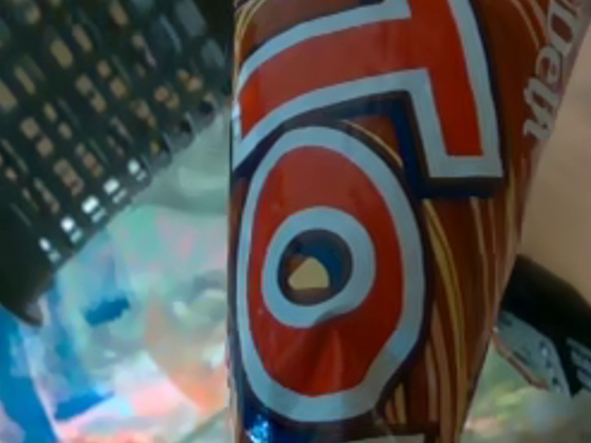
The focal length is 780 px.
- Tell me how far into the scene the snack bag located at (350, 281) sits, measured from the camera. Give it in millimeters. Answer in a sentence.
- Along the camera's viewing axis, the snack bag located at (350, 281) is 73 millimeters out.
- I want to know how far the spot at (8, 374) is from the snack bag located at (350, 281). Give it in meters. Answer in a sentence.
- Going straight from the spot at (8, 374) to the snack bag located at (350, 281) covers 1.060 meters.
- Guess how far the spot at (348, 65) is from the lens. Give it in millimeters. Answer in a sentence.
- From the viewpoint of this photo, the spot at (348, 65) is 80 millimeters away.
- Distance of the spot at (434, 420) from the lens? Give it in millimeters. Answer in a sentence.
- Relative to the camera, the spot at (434, 420) sits at a depth of 74 millimeters.
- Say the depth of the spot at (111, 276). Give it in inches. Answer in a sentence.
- The spot at (111, 276) is at a depth of 41.9 inches.
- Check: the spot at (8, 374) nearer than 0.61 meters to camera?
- no
